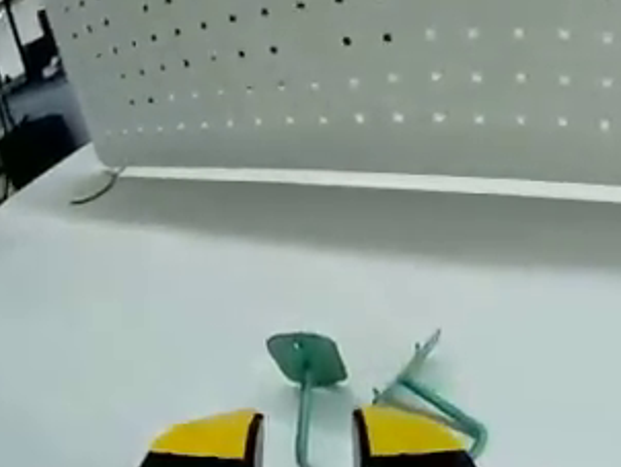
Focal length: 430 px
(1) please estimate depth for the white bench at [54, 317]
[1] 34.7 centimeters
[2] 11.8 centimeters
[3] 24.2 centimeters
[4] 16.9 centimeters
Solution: [3]
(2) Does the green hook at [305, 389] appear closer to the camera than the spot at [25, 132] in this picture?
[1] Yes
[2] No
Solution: [1]
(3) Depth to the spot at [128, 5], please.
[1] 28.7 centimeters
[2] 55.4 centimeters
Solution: [1]
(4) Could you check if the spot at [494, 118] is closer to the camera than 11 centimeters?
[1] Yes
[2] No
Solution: [2]
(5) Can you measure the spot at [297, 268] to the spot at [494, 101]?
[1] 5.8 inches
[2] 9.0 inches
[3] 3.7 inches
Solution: [1]
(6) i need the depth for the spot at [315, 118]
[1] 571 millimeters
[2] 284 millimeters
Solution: [2]
